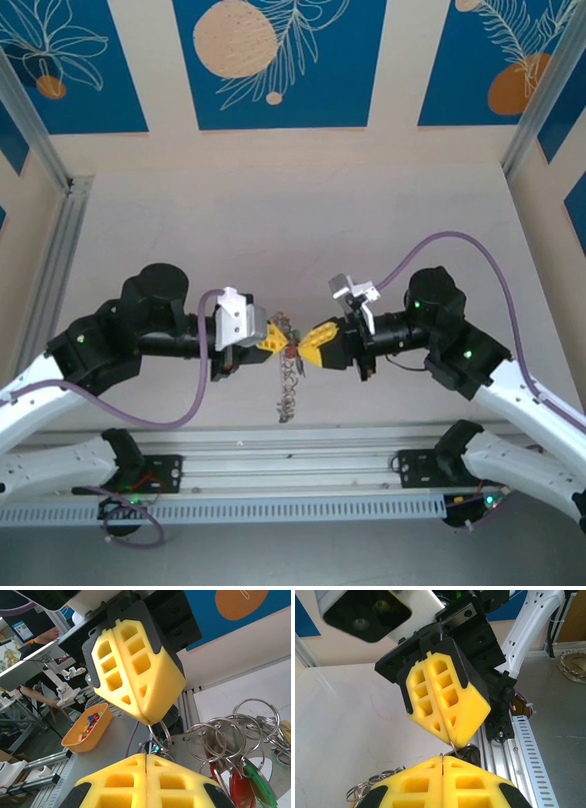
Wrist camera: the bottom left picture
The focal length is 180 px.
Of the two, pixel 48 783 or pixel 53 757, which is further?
pixel 53 757

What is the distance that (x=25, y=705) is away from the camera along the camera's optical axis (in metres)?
3.352

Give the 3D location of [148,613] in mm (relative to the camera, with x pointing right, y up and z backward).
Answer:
(2, 49, -101)

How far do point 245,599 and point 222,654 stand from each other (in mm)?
194

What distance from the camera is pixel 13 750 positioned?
2.842 meters

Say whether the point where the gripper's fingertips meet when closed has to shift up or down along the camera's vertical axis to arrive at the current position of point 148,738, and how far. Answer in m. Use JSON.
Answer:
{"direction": "down", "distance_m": 0.100}

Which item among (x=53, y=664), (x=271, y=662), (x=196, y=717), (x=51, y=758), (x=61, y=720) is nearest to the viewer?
(x=196, y=717)

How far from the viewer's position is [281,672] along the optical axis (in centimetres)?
54.2

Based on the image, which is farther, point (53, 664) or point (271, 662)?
point (53, 664)

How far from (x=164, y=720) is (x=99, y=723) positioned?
37.5 cm

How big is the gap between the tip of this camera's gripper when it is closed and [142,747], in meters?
0.501

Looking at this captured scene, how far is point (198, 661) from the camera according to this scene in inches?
27.93

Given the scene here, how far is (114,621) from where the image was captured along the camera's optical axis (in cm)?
11.2

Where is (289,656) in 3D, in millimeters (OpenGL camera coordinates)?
(500, 148, -609)

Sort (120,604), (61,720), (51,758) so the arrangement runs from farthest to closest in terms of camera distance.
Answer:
(61,720) → (51,758) → (120,604)

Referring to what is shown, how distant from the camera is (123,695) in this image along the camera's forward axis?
0.326 ft

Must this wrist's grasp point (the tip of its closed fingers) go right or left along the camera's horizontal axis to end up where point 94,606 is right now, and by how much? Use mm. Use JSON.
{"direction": "left", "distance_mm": 39}

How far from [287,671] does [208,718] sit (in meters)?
0.280

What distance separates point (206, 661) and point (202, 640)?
0.088 meters

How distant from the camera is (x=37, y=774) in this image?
0.745m

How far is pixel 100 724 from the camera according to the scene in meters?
0.738

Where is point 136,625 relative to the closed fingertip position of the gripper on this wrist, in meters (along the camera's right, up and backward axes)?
(-0.006, 0.076, -0.009)

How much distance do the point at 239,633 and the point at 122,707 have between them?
0.691m

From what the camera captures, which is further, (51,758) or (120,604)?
(51,758)

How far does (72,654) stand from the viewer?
0.145m

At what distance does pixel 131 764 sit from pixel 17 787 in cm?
88.1

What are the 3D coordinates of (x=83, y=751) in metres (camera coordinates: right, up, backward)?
(-0.244, -0.212, -0.712)
